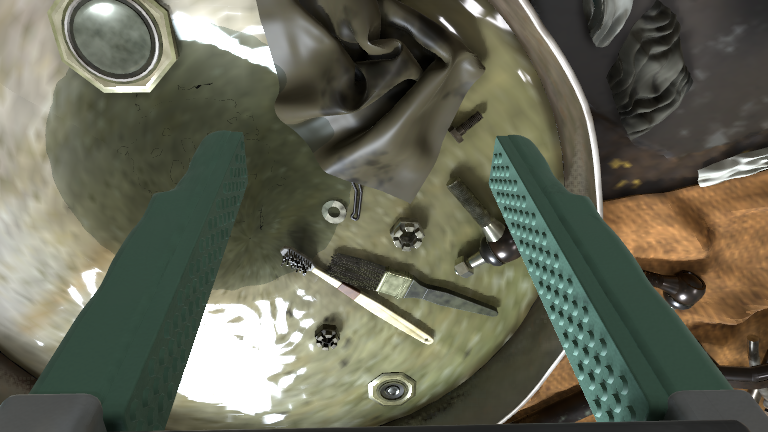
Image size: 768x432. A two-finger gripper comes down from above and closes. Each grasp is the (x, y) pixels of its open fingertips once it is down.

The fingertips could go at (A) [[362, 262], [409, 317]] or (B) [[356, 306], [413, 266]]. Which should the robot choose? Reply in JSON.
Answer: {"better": "B", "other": "too_narrow"}

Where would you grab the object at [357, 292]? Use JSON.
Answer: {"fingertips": [[367, 320], [407, 260]]}

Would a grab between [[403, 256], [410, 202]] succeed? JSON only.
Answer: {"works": true}

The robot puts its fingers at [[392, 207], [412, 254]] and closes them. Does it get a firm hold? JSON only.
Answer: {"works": true}

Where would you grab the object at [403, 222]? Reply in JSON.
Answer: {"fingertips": [[378, 234], [433, 226]]}

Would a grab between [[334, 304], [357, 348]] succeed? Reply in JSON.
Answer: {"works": false, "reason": "slips"}

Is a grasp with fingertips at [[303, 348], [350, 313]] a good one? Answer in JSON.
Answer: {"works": true}

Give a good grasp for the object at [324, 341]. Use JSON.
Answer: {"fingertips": [[304, 331], [350, 333]]}

